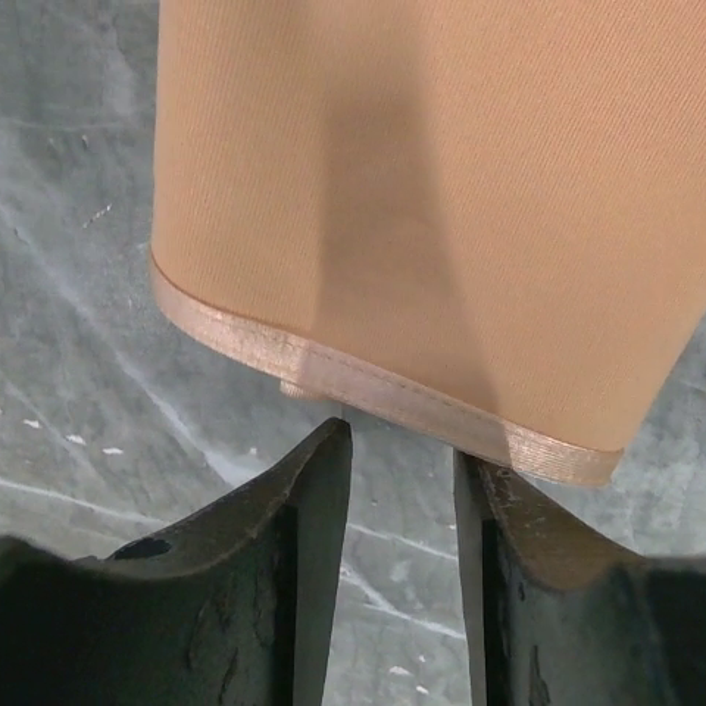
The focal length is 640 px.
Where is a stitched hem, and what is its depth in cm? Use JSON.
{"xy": [391, 390], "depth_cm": 10.8}
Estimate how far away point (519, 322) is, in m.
0.104
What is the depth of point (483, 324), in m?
0.104
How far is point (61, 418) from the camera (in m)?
0.154
